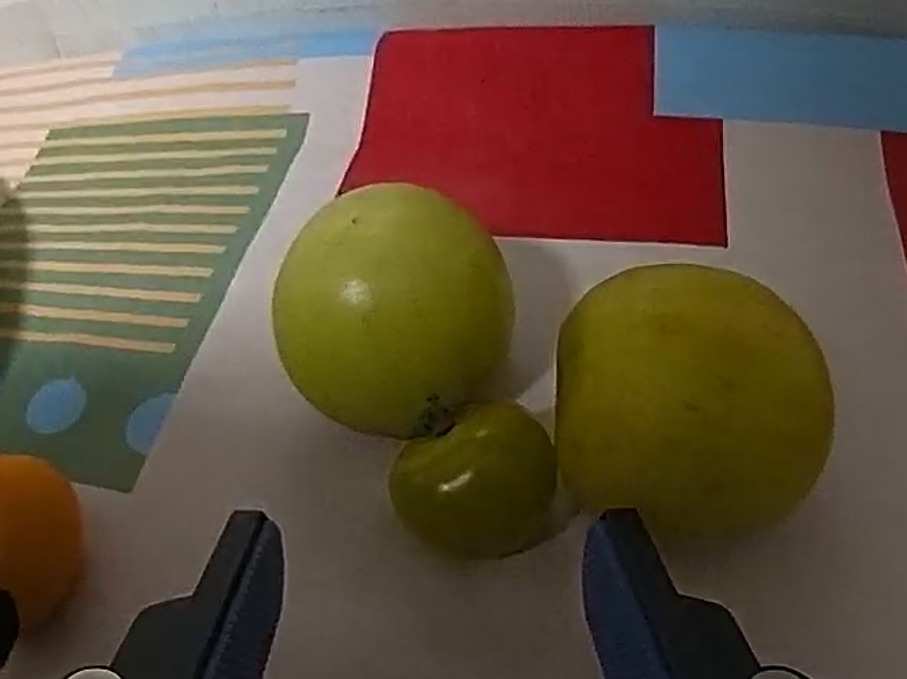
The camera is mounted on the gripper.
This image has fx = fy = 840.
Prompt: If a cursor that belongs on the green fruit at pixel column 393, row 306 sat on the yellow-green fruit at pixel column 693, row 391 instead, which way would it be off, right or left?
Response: right

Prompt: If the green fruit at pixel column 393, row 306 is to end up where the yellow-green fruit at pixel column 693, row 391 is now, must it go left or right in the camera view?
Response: right

